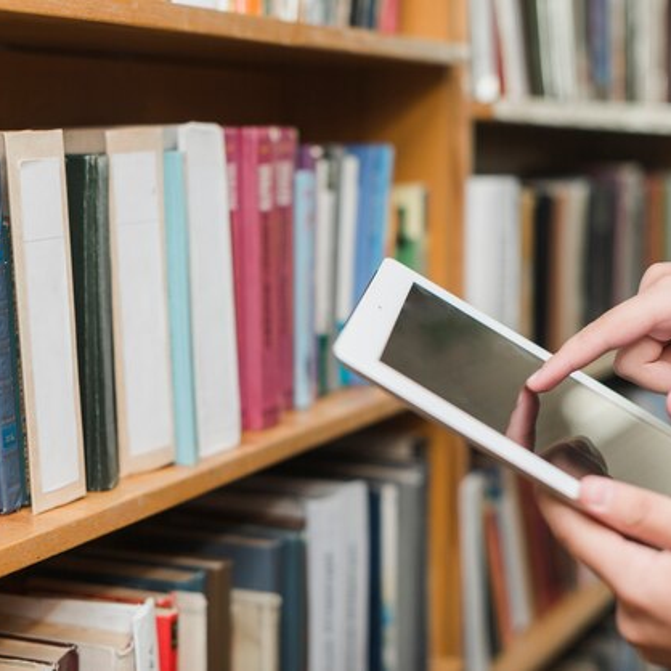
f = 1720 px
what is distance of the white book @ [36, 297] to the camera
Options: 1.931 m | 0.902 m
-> 0.902 m
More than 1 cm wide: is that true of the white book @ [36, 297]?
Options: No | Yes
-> Yes
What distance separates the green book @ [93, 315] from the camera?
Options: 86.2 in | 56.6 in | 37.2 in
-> 37.2 in
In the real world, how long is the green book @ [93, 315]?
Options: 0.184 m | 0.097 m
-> 0.184 m
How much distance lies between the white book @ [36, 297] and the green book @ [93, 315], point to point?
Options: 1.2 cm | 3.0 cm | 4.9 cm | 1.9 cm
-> 4.9 cm
